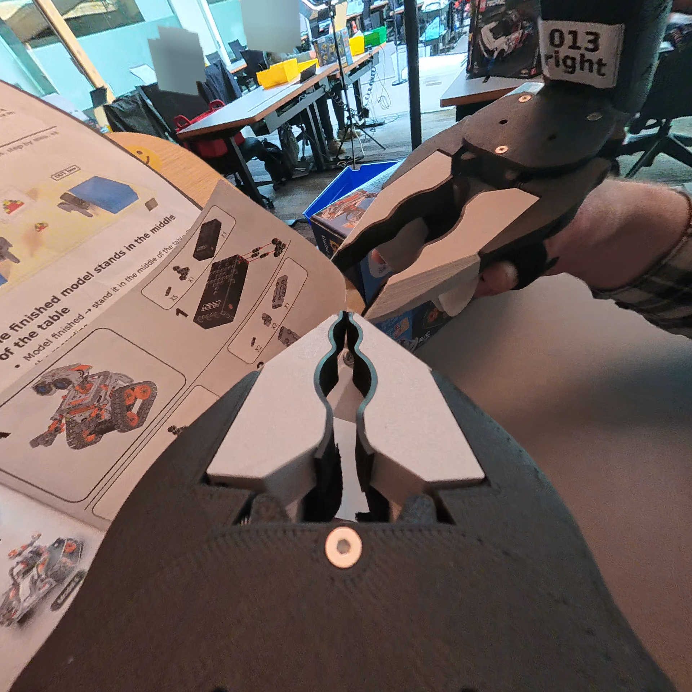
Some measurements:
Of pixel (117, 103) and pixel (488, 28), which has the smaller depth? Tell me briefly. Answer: Of pixel (117, 103) and pixel (488, 28), the shallower in depth is pixel (488, 28).
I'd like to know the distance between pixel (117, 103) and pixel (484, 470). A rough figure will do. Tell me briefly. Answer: The segment joining pixel (117, 103) and pixel (484, 470) has a length of 4.2 m.
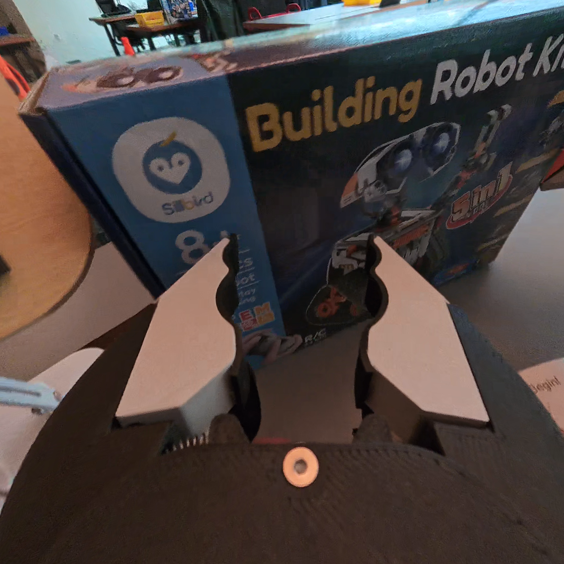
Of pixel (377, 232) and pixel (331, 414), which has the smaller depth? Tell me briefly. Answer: Of pixel (377, 232) and pixel (331, 414), the shallower in depth is pixel (377, 232).
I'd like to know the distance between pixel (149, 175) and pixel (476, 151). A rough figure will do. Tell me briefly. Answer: The segment joining pixel (149, 175) and pixel (476, 151) has a length of 0.2 m.
